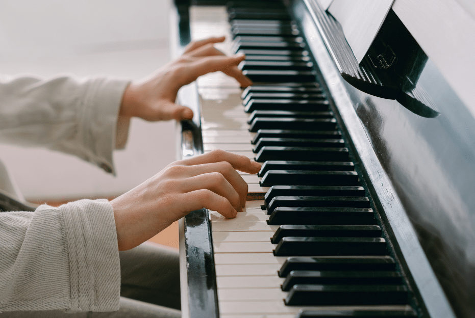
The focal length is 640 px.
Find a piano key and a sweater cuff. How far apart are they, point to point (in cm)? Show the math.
Piano key: pixel (341, 277), depth ≈ 49.3 cm
Sweater cuff: pixel (92, 256), depth ≈ 52.6 cm
Offset in the image plane ≈ 19.9 cm
Depth offset = 52.6 - 49.3 = 3.3 cm
Total distance = √(offset in the image plane² + depth offset²) = √(19.9² + 3.3²) = 20.2 cm
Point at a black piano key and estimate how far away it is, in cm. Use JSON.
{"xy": [347, 294], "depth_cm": 48.3}
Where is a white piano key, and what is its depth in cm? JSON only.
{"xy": [248, 258], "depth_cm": 51.4}
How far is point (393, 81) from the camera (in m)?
0.572
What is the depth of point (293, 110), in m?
0.695
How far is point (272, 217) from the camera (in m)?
0.548
